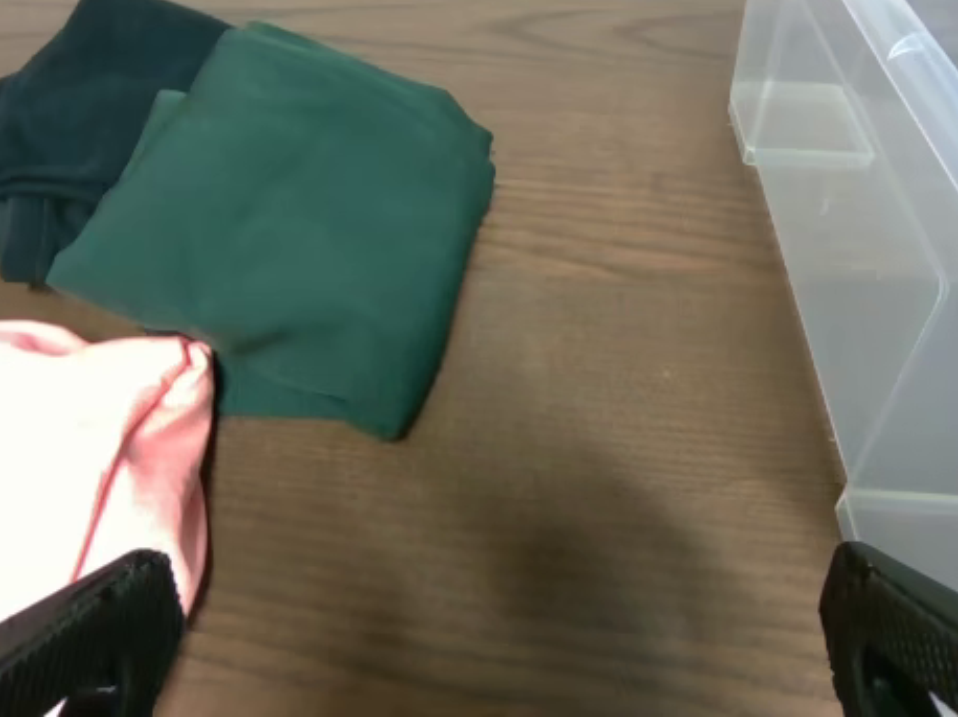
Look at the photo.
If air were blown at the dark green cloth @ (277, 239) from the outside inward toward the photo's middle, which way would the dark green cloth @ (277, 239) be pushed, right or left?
right
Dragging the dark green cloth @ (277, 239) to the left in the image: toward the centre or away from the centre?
away from the centre
